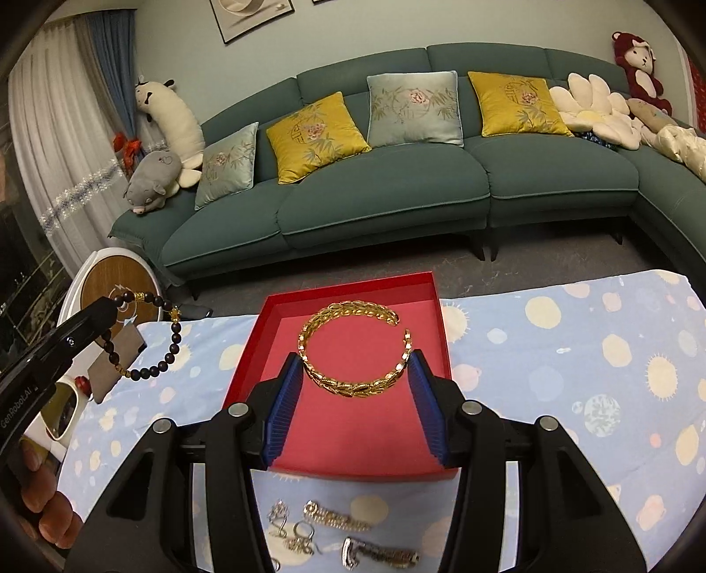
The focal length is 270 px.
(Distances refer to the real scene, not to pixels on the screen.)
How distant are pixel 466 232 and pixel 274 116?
116.7 centimetres

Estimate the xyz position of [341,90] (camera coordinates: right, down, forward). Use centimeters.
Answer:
(-6.2, -99.5, 112.1)

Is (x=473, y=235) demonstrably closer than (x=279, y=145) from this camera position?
Yes

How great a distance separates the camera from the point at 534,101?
75.9 centimetres

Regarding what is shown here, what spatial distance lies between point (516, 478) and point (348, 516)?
0.513 ft

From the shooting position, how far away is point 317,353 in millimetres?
346

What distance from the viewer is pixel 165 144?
1.41 m

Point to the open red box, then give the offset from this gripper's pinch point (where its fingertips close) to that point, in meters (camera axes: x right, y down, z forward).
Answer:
(353,423), offset (-0.001, 0.109, 0.132)

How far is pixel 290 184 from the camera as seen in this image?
3.559 ft

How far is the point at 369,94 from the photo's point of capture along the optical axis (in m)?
1.09

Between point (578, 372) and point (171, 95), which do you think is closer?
point (578, 372)

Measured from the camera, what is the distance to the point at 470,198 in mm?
734

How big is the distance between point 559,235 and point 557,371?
3.331 ft

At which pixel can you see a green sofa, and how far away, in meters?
(397,189), 0.781 meters

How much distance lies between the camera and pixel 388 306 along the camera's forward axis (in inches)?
14.78

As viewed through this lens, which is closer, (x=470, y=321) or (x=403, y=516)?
(x=403, y=516)

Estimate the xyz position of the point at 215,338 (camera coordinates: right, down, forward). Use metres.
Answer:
(-0.240, 0.091, 0.424)

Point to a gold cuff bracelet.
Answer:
(353, 347)

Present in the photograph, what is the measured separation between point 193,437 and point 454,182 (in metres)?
0.84

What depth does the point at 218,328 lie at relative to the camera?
0.44 m

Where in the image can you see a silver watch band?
(379, 553)
